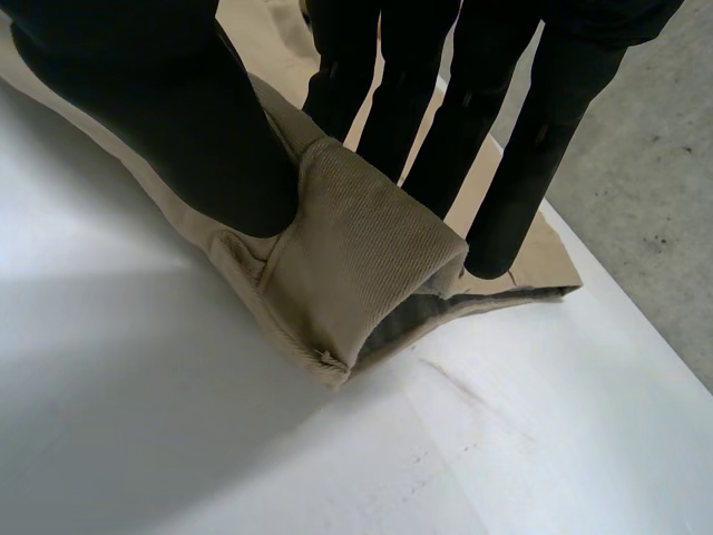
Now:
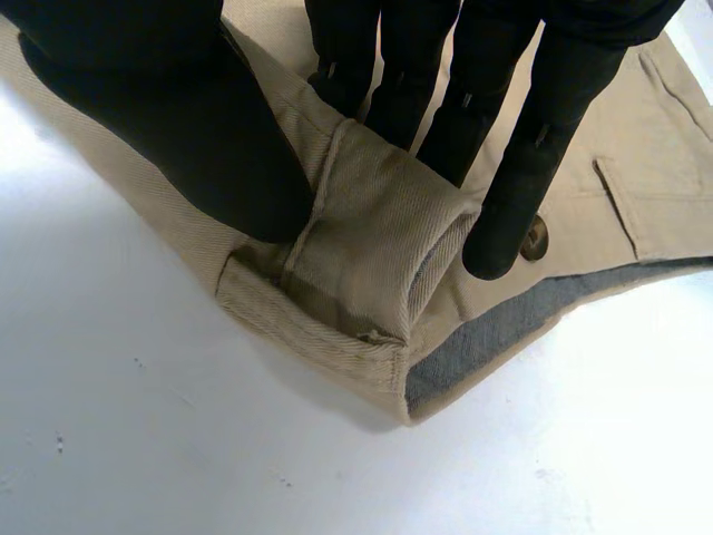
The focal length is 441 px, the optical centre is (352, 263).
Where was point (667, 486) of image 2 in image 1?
out of view
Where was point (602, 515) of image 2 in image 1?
out of view
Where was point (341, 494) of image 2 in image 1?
out of view
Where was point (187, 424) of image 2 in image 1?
out of view
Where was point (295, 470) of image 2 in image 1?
out of view
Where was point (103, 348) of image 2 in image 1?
out of view
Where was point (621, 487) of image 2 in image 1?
out of view
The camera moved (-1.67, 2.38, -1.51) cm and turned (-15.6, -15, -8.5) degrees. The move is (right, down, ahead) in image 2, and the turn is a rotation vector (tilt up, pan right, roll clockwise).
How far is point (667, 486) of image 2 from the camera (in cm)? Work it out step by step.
Match in image 1: out of view, so can't triangulate
Estimated depth ≈ 18.5 cm
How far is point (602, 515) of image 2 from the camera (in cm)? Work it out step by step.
Match in image 1: out of view, so can't triangulate
Estimated depth ≈ 16.3 cm
